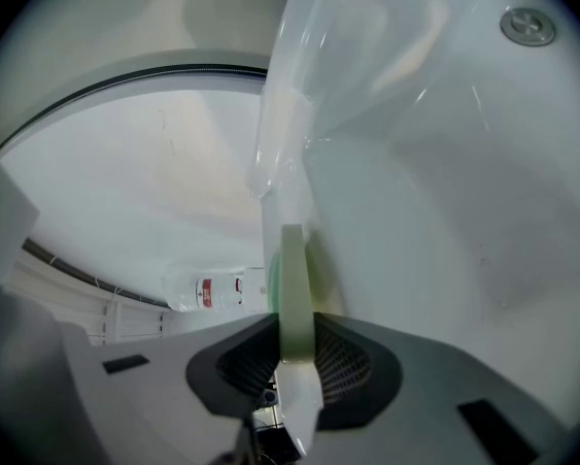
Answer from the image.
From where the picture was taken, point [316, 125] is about 18.3 cm away.
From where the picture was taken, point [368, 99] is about 14.7 cm away.
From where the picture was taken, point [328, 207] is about 14.7 cm away.
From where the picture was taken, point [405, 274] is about 11.0 cm away.
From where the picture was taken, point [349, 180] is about 15.6 cm away.
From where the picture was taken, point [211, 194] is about 42.2 cm away.
